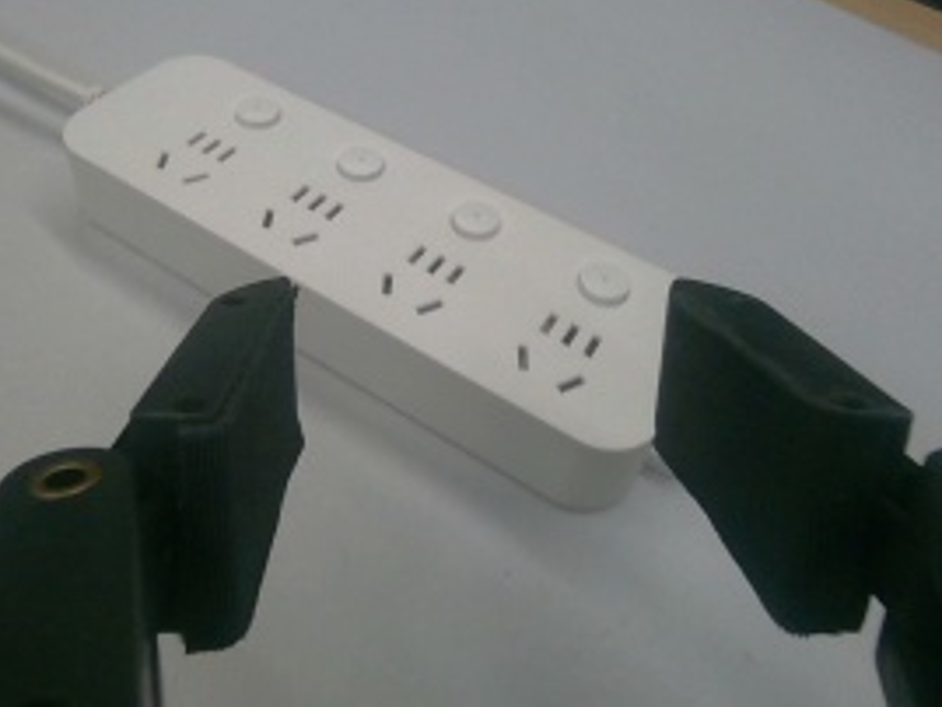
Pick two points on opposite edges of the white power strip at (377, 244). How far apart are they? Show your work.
True size ≈ 7.1 cm
Edges: (322, 362), (418, 160)
Size in the image = √((418 - 322)² + (362 - 160)²) = 224 px
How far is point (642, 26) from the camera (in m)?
0.376
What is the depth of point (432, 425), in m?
0.210
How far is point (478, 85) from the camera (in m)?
0.330
